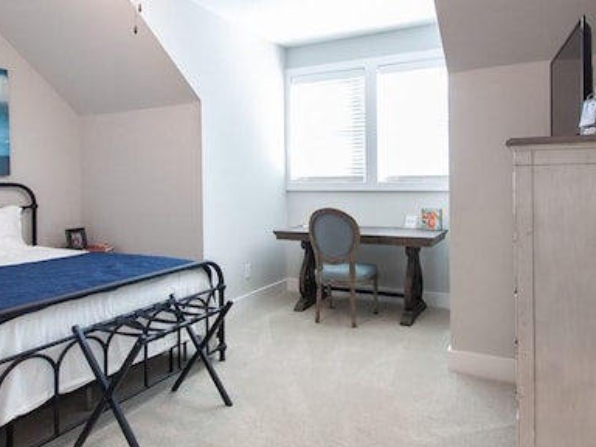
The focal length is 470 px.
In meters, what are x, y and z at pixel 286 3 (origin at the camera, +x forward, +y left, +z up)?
(3.59, 0.09, 1.76)

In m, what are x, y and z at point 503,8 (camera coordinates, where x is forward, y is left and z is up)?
(2.31, -1.06, 1.11)

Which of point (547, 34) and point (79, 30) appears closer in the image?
point (547, 34)

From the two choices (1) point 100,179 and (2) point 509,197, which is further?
(1) point 100,179

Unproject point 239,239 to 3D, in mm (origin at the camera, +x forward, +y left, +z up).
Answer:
(4292, 527, -132)

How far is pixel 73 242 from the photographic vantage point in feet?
13.9

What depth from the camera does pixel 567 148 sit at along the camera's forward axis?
155 centimetres

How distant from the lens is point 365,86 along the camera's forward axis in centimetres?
448

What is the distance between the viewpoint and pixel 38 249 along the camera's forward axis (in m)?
3.45

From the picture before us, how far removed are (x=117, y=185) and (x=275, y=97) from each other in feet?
5.84

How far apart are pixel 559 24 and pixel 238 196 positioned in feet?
9.25

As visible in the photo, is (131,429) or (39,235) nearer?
(131,429)

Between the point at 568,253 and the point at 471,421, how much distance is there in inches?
46.4

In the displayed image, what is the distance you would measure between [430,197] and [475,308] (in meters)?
1.62

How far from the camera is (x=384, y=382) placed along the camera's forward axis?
2820mm

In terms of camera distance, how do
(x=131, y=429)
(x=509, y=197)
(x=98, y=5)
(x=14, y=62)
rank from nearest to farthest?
(x=131, y=429) → (x=509, y=197) → (x=98, y=5) → (x=14, y=62)

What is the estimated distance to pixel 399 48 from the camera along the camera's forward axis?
14.0 ft

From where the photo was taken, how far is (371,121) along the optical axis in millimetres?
4507

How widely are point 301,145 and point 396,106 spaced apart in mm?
1089

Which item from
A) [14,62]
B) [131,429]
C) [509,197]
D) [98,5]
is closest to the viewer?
[131,429]

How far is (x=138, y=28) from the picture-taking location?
329 cm

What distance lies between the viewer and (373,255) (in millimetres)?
4616

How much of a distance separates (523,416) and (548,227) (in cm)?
67
